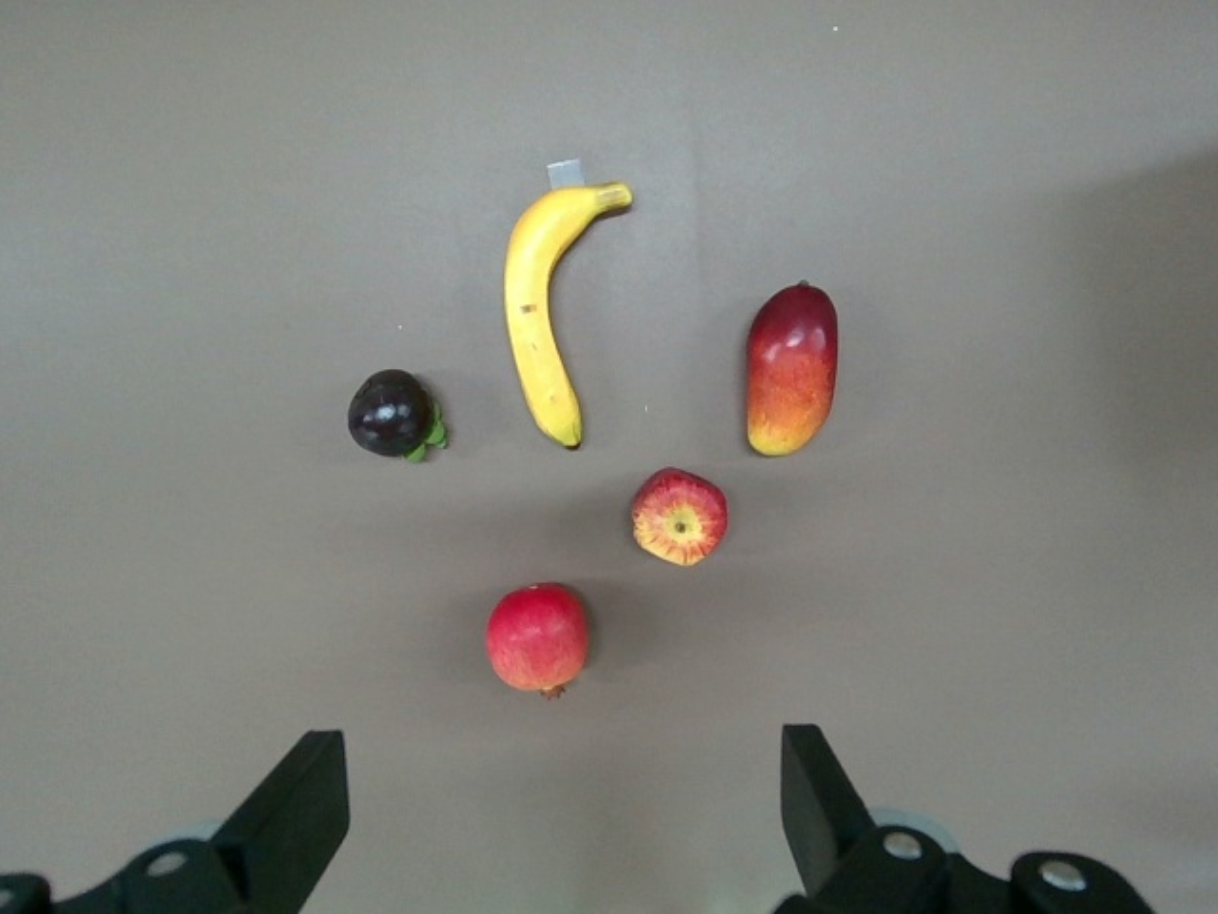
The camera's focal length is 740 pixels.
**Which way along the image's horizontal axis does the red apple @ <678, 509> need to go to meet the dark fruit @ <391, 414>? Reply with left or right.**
left

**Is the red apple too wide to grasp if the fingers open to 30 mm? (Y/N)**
Y

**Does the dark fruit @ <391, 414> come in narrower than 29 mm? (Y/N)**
N

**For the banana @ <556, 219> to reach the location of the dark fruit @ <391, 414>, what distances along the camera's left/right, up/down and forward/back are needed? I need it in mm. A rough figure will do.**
116 mm left, 133 mm down and 7 mm forward

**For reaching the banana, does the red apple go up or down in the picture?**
up

